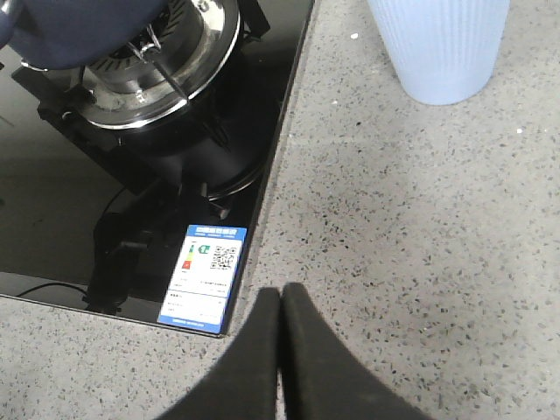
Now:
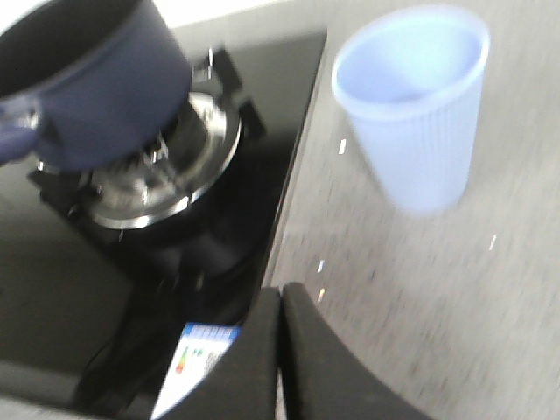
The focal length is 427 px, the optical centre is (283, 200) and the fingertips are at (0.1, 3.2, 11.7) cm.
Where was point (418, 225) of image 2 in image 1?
[437, 117]
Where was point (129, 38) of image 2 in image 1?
out of view
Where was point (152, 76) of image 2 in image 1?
out of view
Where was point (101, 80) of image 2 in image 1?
out of view
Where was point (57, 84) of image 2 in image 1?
out of view
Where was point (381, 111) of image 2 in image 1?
out of view
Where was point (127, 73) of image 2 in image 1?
out of view
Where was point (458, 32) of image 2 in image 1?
out of view
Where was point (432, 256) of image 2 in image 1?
[450, 152]
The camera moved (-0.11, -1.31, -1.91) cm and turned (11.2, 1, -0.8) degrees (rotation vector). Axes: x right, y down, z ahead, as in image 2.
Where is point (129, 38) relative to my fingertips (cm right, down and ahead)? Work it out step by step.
In image 1: out of view, so can't triangulate
Estimated depth ≈ 30.8 cm
Right of the camera ≈ -11.0 cm
Down from the camera ≈ -11.5 cm
From the fingertips = (right, down, depth) - fingertips = (-11.0, -11.5, 30.8) - (0.1, 3.2, 11.7) = (-11.1, -14.7, 19.1) cm
Would closing now pinch that exact spot? no
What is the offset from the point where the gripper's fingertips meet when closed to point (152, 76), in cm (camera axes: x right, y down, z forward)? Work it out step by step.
In image 1: out of view, so can't triangulate
Estimated depth ≈ 33.2 cm
Right of the camera = (x - centre x) * depth / focal length = (152 - 283) * 33.2 / 427 = -10.2 cm
Down from the camera = (y - centre y) * depth / focal length = (76 - 200) * 33.2 / 427 = -9.6 cm
From the fingertips = (right, down, depth) - fingertips = (-10.2, -9.6, 33.2) - (0.1, 3.2, 11.7) = (-10.3, -12.8, 21.5) cm
Would closing now pinch that exact spot? no
